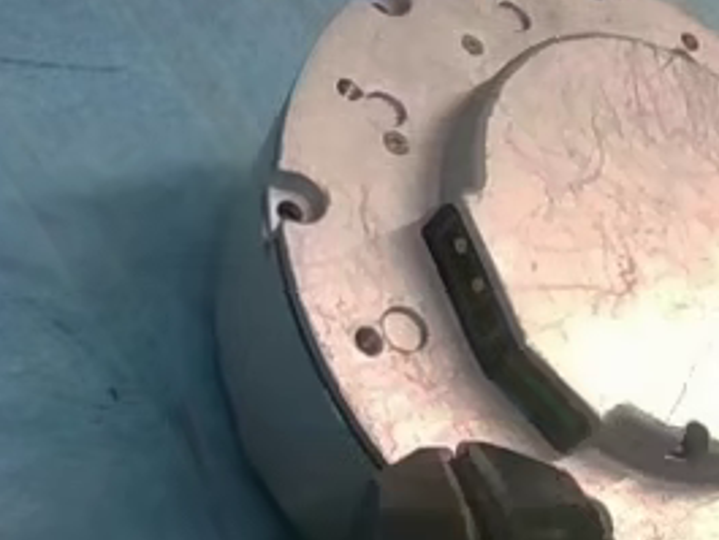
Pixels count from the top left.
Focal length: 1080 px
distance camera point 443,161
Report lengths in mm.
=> 128
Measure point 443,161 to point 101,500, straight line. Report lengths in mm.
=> 55
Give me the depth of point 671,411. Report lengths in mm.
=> 113
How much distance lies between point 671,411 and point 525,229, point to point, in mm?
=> 25
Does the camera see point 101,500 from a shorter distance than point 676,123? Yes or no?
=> yes
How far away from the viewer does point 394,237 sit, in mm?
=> 120
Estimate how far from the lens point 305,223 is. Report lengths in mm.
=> 116
